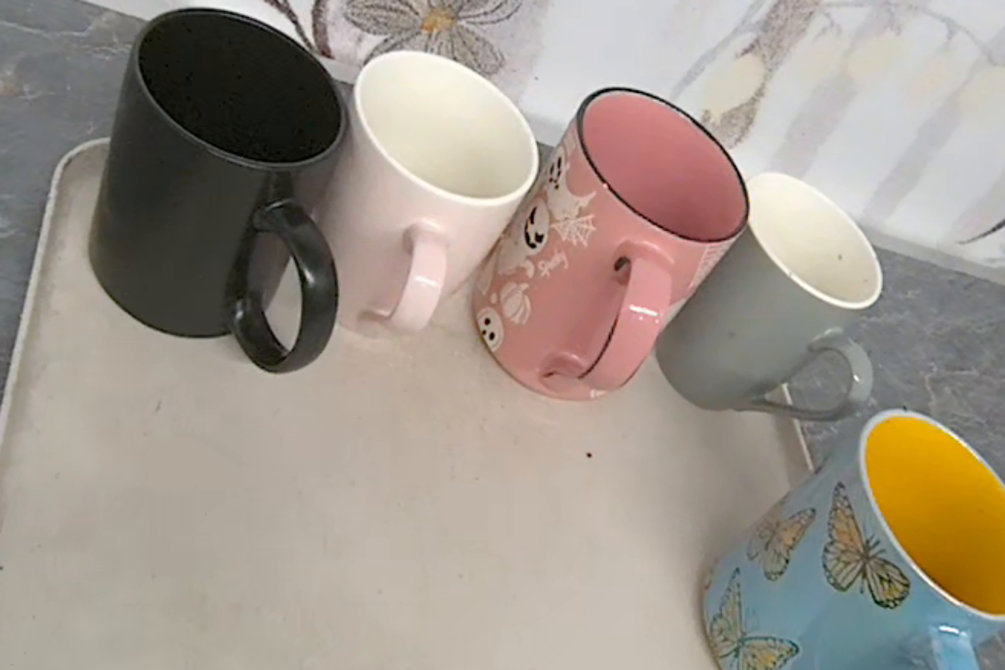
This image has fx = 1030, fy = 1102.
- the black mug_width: 7.7 centimetres
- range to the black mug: 39.4 centimetres
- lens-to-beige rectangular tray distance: 38.9 centimetres
